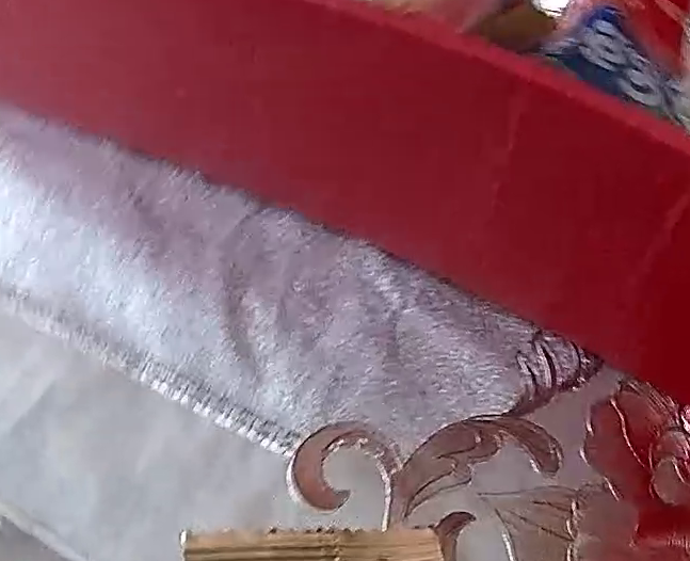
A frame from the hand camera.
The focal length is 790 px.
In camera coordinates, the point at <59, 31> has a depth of 0.189m.
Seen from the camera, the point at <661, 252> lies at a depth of 0.152m.
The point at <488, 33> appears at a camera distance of 0.179m.
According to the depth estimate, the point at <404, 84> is 0.156m from the camera.
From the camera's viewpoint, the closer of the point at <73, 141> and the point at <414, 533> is the point at <414, 533>.
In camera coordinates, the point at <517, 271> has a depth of 0.179m.
